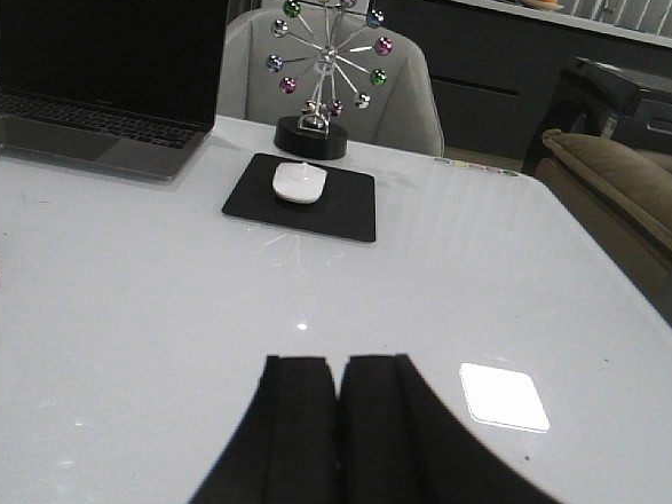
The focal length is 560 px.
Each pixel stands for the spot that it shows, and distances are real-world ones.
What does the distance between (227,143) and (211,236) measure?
0.892 feet

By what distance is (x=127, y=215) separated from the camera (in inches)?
20.96

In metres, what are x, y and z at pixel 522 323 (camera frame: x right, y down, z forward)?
(0.164, 0.063, 0.502)

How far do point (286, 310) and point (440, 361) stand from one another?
125 millimetres

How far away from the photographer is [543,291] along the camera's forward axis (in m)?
0.57

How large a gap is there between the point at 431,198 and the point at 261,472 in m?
0.68

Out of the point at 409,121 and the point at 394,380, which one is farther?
the point at 409,121

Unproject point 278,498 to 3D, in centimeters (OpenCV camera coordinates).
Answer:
(-0.8, 3.3, 7.7)

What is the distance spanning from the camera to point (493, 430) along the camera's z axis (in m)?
0.38

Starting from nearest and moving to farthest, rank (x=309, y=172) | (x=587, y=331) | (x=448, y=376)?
(x=448, y=376), (x=587, y=331), (x=309, y=172)

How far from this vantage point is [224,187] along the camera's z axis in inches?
25.02

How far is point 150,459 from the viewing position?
0.991ft

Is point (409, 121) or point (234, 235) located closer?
point (234, 235)

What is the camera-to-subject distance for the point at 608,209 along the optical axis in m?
1.33

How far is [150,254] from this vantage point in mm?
481

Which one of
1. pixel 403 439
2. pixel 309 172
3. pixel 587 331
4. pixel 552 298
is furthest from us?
pixel 309 172

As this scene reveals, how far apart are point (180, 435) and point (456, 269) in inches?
13.24

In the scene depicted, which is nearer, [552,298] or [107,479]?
[107,479]

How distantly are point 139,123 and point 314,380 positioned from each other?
711 millimetres

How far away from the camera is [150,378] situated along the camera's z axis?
0.35 m

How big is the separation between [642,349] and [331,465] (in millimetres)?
503

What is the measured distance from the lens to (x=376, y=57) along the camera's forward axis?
1.01m

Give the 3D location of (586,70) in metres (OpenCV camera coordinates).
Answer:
(0.886, -0.642, 2.017)
